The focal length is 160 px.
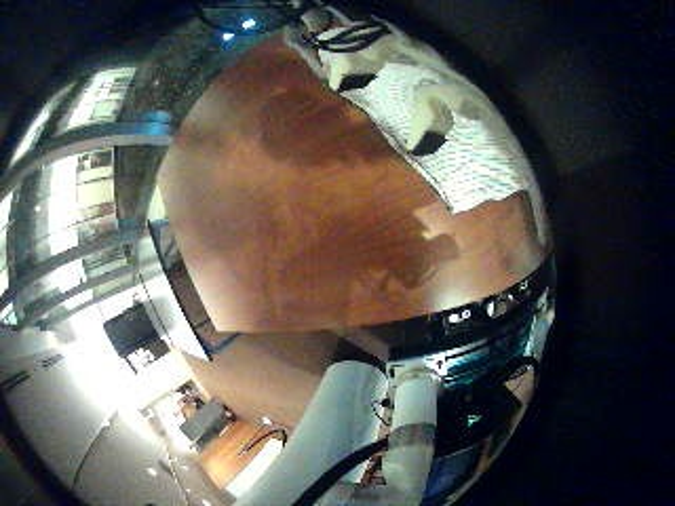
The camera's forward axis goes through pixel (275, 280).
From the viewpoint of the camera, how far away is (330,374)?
0.990m

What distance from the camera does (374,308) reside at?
0.667 feet

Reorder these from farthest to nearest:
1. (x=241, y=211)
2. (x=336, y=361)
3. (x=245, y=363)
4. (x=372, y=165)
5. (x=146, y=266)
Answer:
(x=245, y=363) > (x=336, y=361) > (x=146, y=266) > (x=241, y=211) > (x=372, y=165)

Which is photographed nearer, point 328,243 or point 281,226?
point 328,243

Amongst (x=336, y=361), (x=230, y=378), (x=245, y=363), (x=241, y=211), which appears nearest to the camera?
(x=241, y=211)

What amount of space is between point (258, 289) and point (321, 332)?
1.029 meters

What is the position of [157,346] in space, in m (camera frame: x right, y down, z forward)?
(-4.227, 2.402, 4.610)

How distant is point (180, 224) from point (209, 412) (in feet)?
20.602

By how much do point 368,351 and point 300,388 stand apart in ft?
3.549

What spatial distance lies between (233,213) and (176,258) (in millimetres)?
2029

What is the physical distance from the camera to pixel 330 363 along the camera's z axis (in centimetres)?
124.6

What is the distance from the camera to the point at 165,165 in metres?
0.376

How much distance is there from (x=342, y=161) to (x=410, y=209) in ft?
0.334

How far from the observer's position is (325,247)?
0.216m

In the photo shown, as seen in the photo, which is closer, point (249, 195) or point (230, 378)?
point (249, 195)

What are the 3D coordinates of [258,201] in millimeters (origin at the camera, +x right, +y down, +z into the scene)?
(-27, -134, 248)

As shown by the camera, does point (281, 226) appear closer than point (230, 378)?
Yes

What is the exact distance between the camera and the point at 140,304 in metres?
3.470

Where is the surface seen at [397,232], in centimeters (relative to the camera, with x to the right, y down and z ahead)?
(14.9, -5.8, 15.6)

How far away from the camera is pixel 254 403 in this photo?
269.3cm

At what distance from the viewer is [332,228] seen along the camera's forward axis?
0.201 meters

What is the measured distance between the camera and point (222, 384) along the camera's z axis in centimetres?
333.3

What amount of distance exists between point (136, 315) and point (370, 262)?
531.2 centimetres
